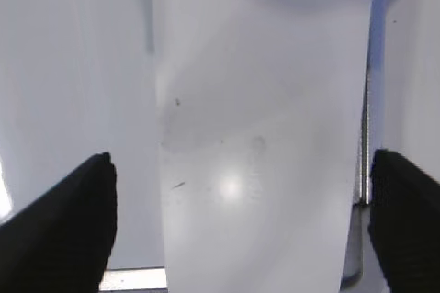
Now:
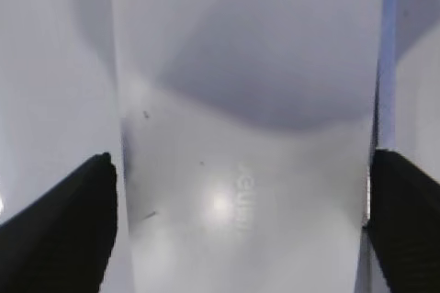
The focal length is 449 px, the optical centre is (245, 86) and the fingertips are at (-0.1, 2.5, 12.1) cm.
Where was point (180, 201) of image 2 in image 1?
[202, 175]
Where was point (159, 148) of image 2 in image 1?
[184, 128]
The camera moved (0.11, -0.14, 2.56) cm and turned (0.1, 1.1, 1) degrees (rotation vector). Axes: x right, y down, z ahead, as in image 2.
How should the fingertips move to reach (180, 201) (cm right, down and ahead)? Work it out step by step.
Match in image 1: (202, 175)
Lens distortion: small
With the camera's turn undone = (202, 175) rotated by (-0.1, -1.1, -1) degrees = (195, 177)
Parallax in y = 177 - 201 = -24 px
Pixels from centre = 177 - 86 = 91 px
Depth = (focal length · move down - pixels from centre · move ahead) / parallax = (449 · (-0.14) - 91 · 2.56) / (-24) = (-62.86 - 232.96) / (-24) = -295.82 / (-24) = 12.3 cm
Right of the camera = (x - centre x) · depth / focal length = (180 - 245) · 12.3 / 449 = -1.8 cm
Down from the camera = (y - centre y) · depth / focal length = (201 - 86) · 12.3 / 449 = 3.2 cm
From the fingertips = (right, down, depth) - fingertips = (-1.8, 3.2, 12.3) - (-0.1, 2.5, 12.1) = (-1.7, 0.7, 0.2) cm
Would the fingertips close on that exact spot? yes
